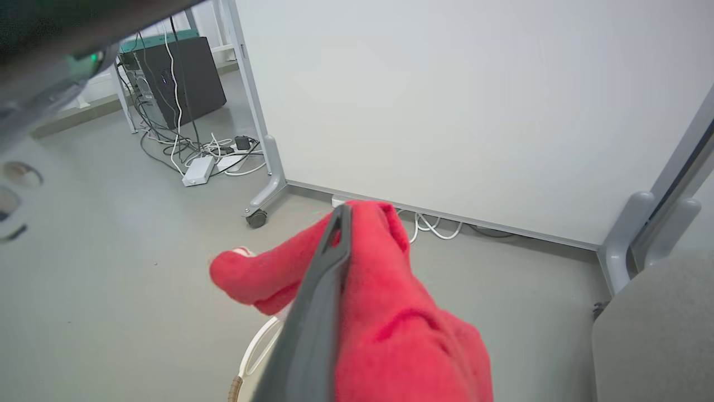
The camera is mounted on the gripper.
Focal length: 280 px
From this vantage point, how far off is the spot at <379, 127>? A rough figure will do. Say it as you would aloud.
six hundred ninety-nine millimetres
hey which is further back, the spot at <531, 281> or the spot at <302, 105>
the spot at <302, 105>
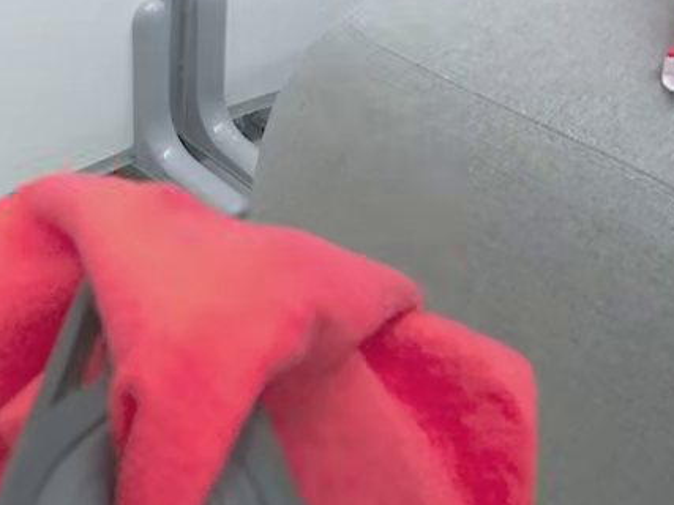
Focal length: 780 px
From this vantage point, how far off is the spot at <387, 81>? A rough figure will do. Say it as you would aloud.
four hundred eighty-eight millimetres
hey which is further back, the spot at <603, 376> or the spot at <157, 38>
the spot at <157, 38>
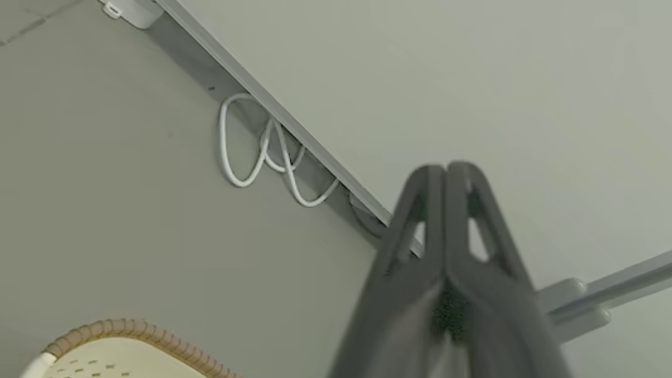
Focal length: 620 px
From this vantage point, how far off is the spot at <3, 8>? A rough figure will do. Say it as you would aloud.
six hundred eighty-eight millimetres
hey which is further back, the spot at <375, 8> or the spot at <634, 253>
the spot at <634, 253>
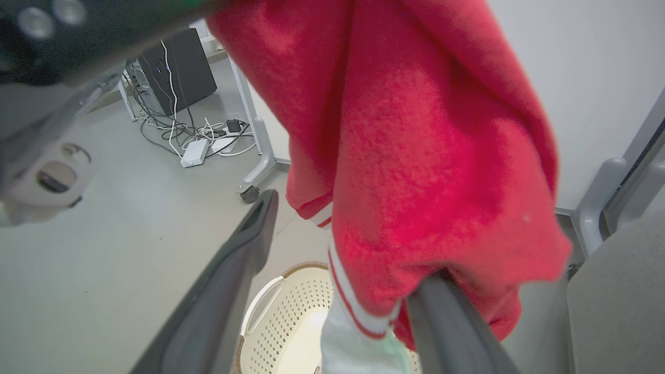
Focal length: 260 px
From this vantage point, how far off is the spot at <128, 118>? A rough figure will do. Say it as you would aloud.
one thousand seven hundred seventy-three millimetres
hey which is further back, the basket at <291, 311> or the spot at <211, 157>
the spot at <211, 157>
